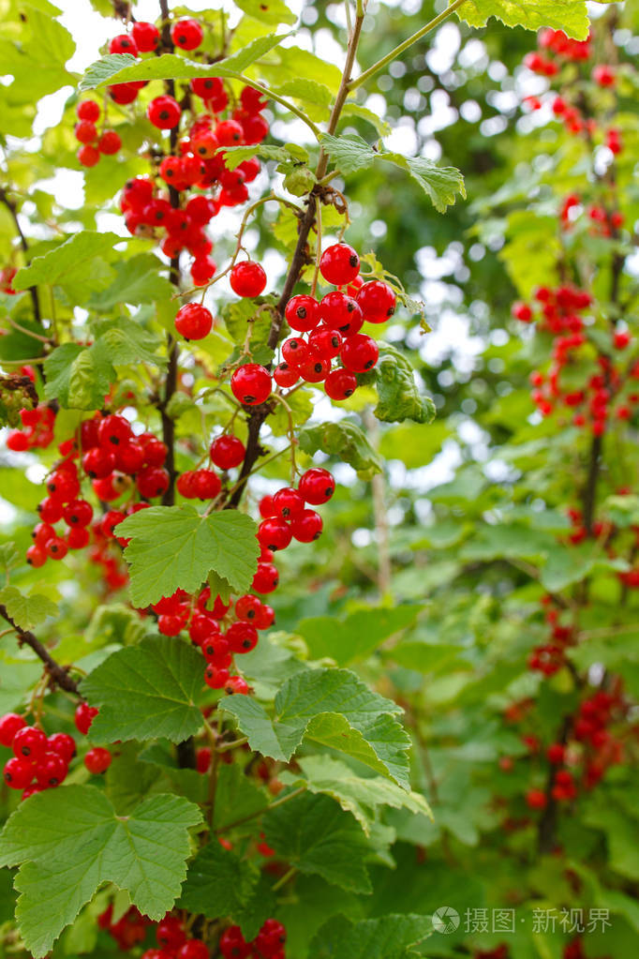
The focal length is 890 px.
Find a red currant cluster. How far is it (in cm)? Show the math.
Location: (108, 486)
Edges: (31, 564), (141, 433)
Size in pixels = √((141 - 31)² + (564 - 433)²) = 171 px
Physical size ≈ 5.2 cm
Distance = focal length × physical size / size in pixels = 890 × 5.2 / 171 = 27.1 cm
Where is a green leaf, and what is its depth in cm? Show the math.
Location: (173, 67)
Edges: (81, 80), (285, 37)
Size in pixels = √((285 - 81)² + (80 - 37)²) = 208 px
Physical size ≈ 5.1 cm
Distance = focal length × physical size / size in pixels = 890 × 5.1 / 208 = 21.8 cm
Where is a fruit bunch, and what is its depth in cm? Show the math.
Location: (93, 135)
Edges: (84, 99), (98, 161)
Size in pixels = √((98 - 84)² + (161 - 99)²) = 64 px
Physical size ≈ 2.0 cm
Distance = focal length × physical size / size in pixels = 890 × 2.0 / 64 = 27.8 cm
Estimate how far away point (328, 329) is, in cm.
22.4
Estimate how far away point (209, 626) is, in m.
0.242
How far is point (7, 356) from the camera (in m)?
0.286
